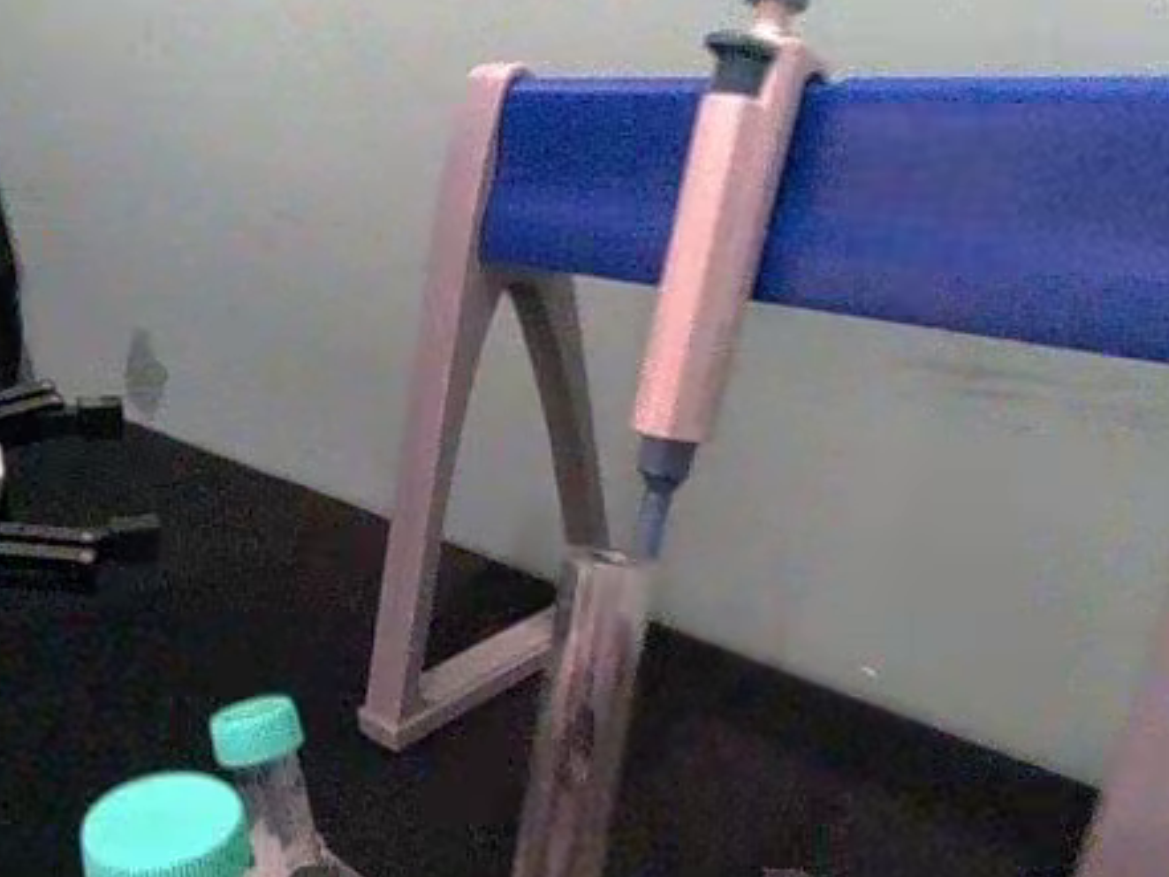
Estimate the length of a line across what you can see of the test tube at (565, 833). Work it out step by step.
Real span ≈ 1.8 cm
Edge pixels: (519, 826), (606, 841)
Span in the image = √((606 − 519)² + (841 − 826)²) = 88 px
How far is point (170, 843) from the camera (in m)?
0.212
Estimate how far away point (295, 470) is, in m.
0.763
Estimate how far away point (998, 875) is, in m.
0.381
